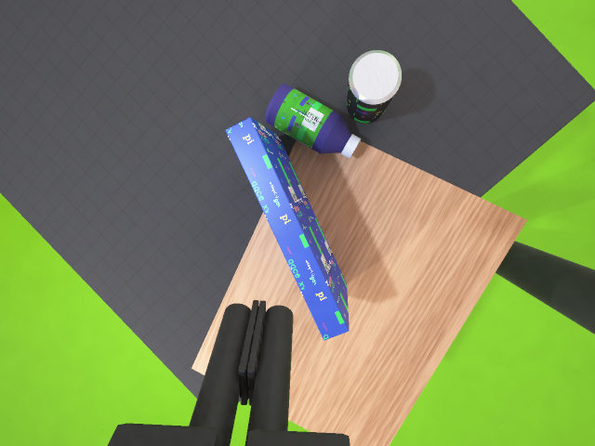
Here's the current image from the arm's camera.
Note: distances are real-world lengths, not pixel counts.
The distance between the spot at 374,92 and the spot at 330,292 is 0.21 m.
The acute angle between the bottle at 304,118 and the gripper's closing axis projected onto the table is 27 degrees.
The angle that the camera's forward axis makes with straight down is 11 degrees.
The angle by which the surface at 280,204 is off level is 0 degrees.
